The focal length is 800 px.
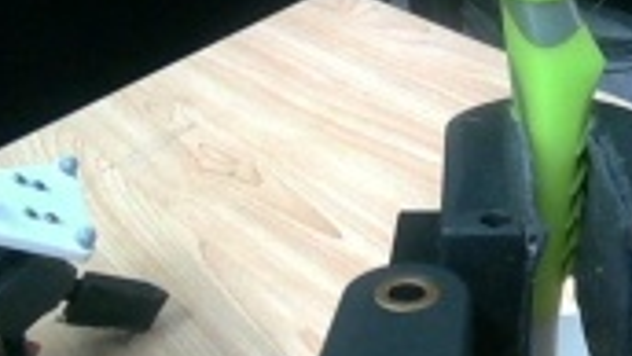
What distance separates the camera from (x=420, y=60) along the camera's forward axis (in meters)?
0.561

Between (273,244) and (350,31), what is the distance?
0.756 ft

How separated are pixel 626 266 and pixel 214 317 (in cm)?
34.9

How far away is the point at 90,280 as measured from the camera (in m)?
0.385

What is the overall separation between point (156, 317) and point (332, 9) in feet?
1.049

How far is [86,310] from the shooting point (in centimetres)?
38.3

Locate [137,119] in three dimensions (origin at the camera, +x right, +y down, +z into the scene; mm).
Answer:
(-114, -40, 562)

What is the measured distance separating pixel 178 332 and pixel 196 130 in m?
0.169

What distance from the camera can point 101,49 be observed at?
1.072 metres

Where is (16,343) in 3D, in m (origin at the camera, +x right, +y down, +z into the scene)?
(-0.104, 0.058, 0.314)

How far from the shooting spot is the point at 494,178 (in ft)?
0.280

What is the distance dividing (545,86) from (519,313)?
1.16 inches

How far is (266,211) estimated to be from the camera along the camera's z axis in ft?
1.522

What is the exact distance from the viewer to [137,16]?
1095mm

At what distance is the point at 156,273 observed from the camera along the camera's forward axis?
443 millimetres

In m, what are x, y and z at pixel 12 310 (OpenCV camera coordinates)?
(-0.100, 0.044, 0.296)

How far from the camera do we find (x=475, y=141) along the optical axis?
94 mm
